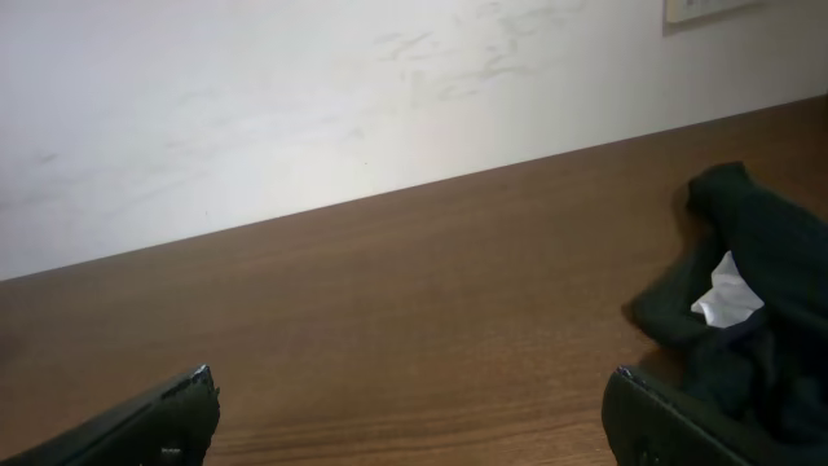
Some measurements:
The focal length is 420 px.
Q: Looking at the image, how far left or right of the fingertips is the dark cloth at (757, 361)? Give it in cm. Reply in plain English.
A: For the fingers to line up with the dark cloth at (757, 361), the hand should shift 20.2 cm to the right.
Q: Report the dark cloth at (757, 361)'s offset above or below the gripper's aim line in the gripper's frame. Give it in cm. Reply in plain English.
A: The TCP, moving up or down in the gripper frame to center on the dark cloth at (757, 361), needs to go 9.9 cm down.
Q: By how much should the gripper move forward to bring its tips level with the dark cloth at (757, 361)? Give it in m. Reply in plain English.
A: The remaining forward travel before the fingers are even with the dark cloth at (757, 361) is 0.119 m.
